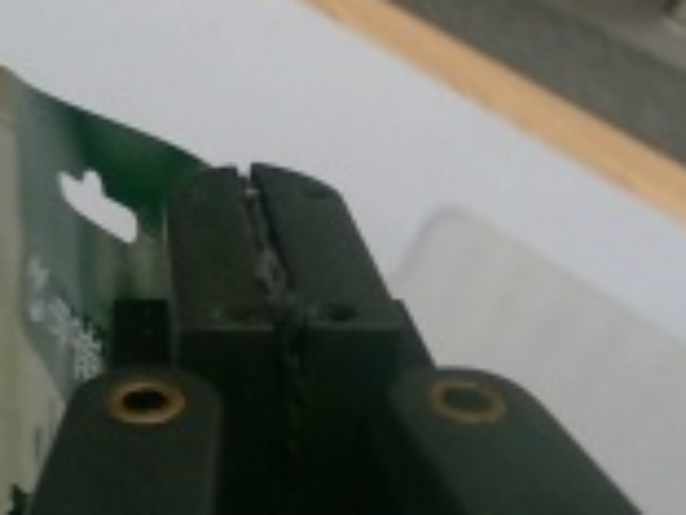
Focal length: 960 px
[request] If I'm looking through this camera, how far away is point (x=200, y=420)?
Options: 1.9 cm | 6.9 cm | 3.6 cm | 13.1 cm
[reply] 6.9 cm
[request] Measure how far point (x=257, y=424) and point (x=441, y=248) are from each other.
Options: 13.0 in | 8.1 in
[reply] 13.0 in
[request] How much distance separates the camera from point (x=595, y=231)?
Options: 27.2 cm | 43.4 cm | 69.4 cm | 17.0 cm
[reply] 43.4 cm
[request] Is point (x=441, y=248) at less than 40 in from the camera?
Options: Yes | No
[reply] Yes
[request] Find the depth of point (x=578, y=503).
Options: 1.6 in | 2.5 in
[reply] 2.5 in
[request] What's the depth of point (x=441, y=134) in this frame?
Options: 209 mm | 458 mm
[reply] 458 mm
